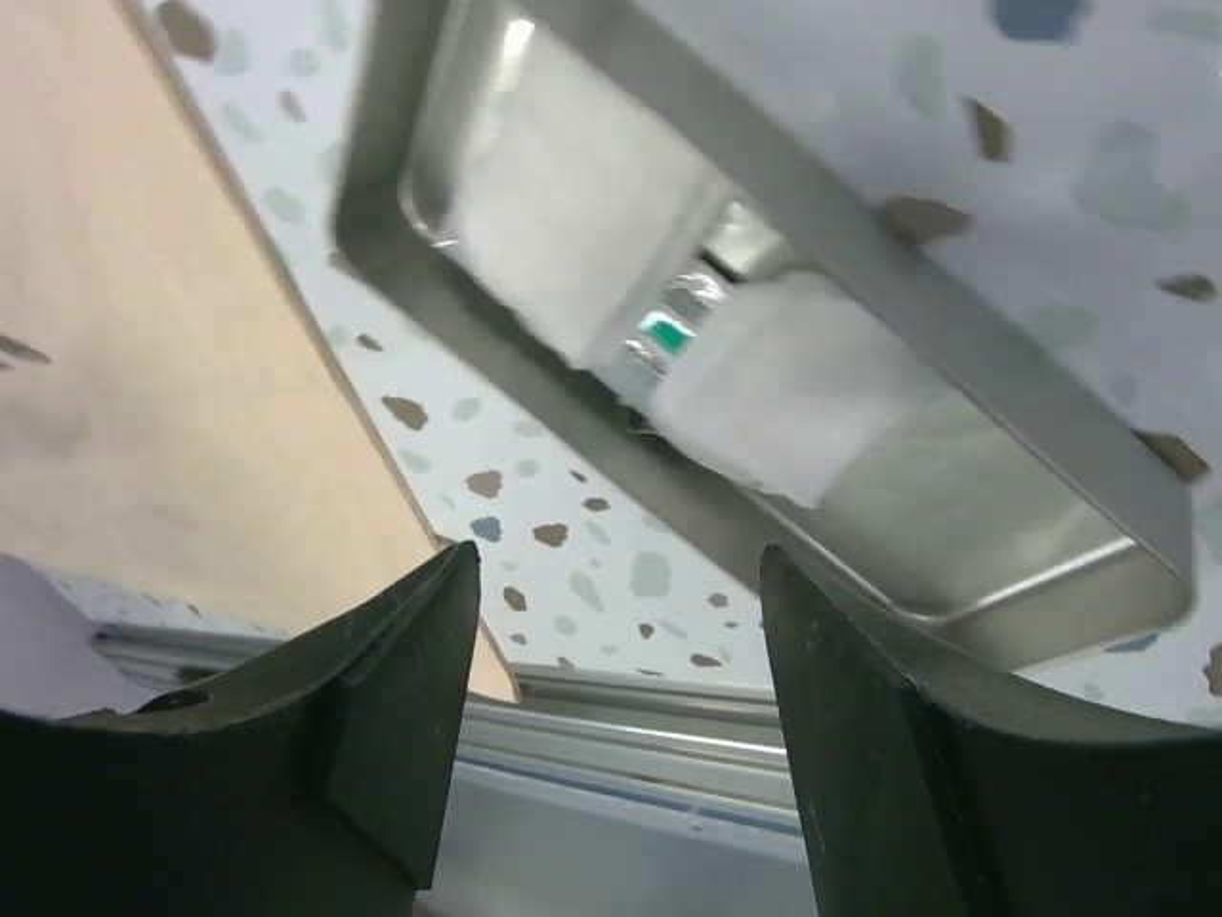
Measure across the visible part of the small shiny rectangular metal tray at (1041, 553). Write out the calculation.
True size ≈ 20.1 cm
Opposite edges: (373, 36), (1118, 639)
Size in pixels = √((1118 - 373)² + (639 - 36)²) = 958 px
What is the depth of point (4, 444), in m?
0.494
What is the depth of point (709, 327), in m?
0.184
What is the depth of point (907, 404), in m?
0.177
